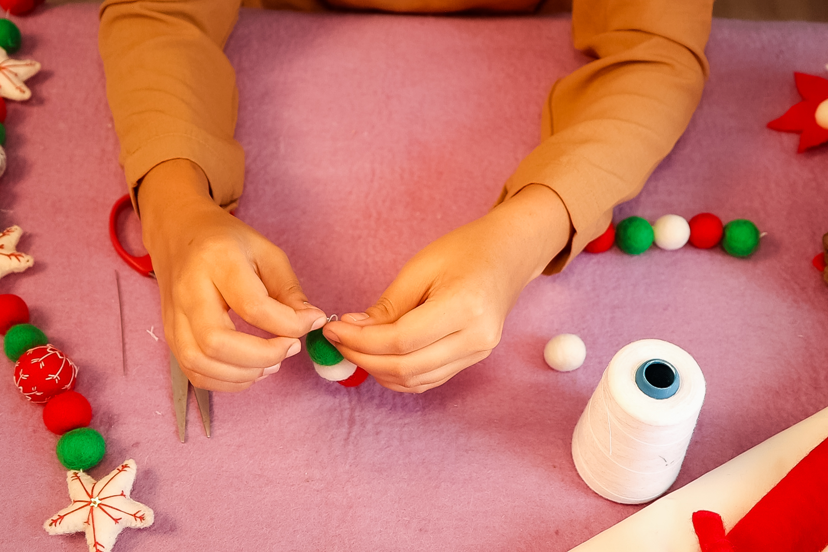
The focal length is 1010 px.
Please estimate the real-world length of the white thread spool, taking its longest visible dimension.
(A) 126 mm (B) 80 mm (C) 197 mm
(B) 80 mm

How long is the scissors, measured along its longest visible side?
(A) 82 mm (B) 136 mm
(B) 136 mm

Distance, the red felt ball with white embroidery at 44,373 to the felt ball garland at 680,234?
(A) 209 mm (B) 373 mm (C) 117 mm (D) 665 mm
(B) 373 mm

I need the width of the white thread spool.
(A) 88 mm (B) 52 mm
(B) 52 mm

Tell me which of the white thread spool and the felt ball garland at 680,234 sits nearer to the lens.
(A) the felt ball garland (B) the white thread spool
(B) the white thread spool

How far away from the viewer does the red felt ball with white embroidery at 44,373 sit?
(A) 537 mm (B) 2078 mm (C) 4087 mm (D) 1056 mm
(A) 537 mm

